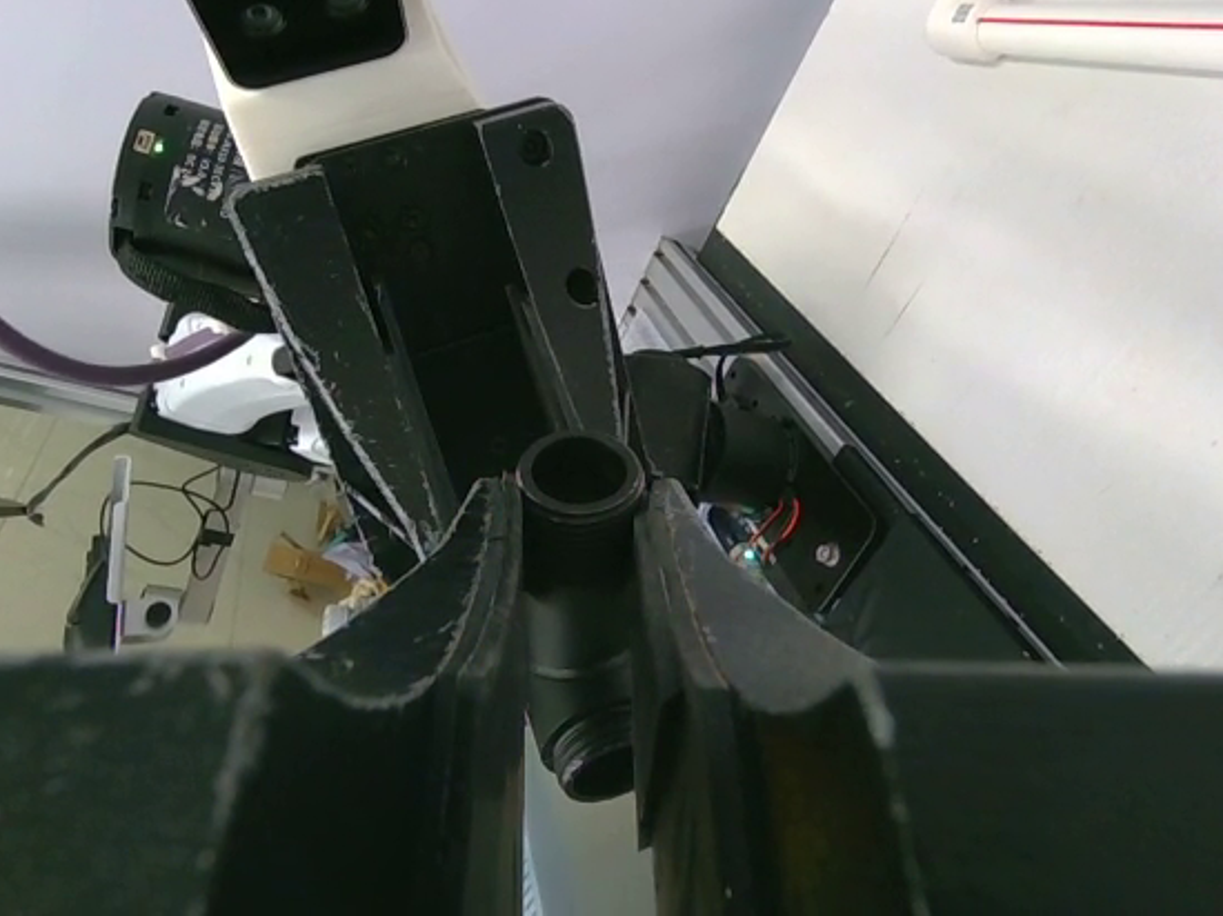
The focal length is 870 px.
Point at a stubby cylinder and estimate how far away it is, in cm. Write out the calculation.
Pixel: (583, 483)
Edge pixels: (581, 434), (581, 799)
Size in pixels = 799 - 434 = 365 px
Actual size: about 6.5 cm
Distance from the camera = focal length * actual size / size in pixels = 870 * 6.5 / 365 = 15.5 cm
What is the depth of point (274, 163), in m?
0.192
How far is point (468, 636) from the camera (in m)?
0.080
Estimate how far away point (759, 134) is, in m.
0.748
